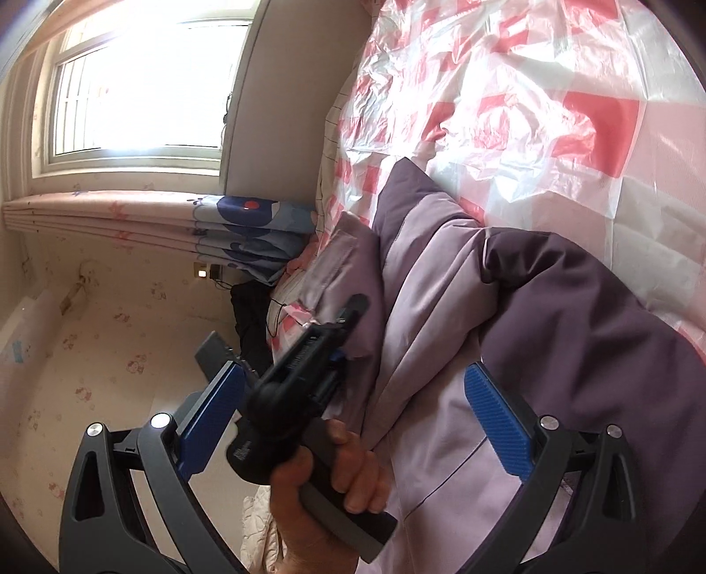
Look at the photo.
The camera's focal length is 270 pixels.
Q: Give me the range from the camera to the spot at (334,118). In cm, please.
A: 74.7 centimeters
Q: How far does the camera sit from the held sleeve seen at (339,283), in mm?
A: 236 millimeters
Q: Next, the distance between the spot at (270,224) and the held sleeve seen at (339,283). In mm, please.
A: 774 millimeters
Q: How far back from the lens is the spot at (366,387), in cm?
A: 24.1 centimeters
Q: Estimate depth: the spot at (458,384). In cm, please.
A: 17.9 centimeters
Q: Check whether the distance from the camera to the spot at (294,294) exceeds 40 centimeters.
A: Yep
